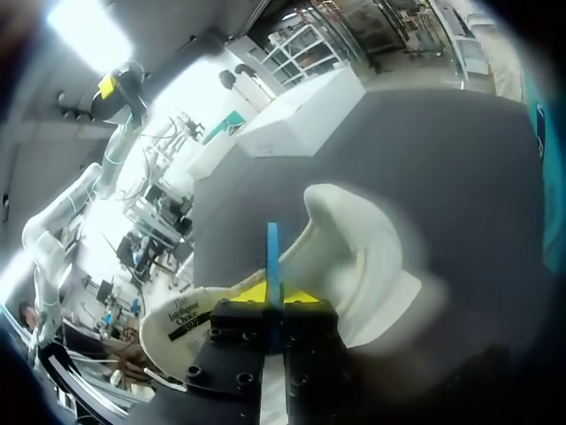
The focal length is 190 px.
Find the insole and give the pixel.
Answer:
[182,327]

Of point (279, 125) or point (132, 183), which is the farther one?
point (132, 183)

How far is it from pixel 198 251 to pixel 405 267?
503mm

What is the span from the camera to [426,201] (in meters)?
0.16

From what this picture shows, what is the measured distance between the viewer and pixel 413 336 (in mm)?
98

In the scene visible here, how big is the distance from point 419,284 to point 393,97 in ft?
1.32

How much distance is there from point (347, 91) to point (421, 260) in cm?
43.1

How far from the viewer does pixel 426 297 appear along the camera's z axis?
0.11m

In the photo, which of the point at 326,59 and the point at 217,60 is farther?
the point at 217,60

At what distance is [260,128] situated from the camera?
43.2 centimetres

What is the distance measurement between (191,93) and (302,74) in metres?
2.57

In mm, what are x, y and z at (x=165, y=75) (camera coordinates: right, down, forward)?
(-2562, -3191, 2815)

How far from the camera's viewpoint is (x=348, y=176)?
0.889 ft

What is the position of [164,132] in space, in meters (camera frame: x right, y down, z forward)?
(-0.942, -0.690, 1.252)

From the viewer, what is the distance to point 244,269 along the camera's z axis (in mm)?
305

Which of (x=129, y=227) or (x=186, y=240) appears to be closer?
(x=186, y=240)

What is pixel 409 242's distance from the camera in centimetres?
15.2

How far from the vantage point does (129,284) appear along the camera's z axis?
3972mm
